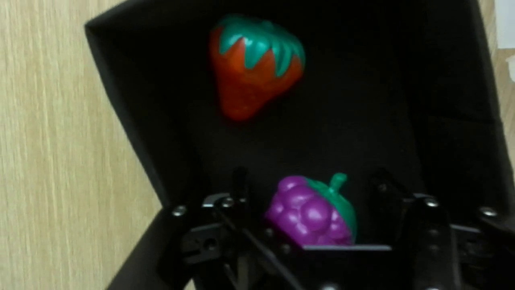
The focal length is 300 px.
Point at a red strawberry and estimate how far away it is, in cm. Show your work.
Pixel: (253, 72)
Edges: (214, 73), (304, 53)
Size in pixels = √((304 − 214)² + (73 − 53)²) = 92 px
Actual size ≈ 3.9 cm
Distance from the camera = focal length × actual size / size in pixels = 300 × 3.9 / 92 = 12.7 cm
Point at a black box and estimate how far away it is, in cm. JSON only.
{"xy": [141, 108], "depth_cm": 12.4}
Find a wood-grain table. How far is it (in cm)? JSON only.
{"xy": [60, 161], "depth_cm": 18.0}
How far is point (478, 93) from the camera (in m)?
0.113
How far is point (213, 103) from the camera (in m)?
0.166
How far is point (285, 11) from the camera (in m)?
0.156
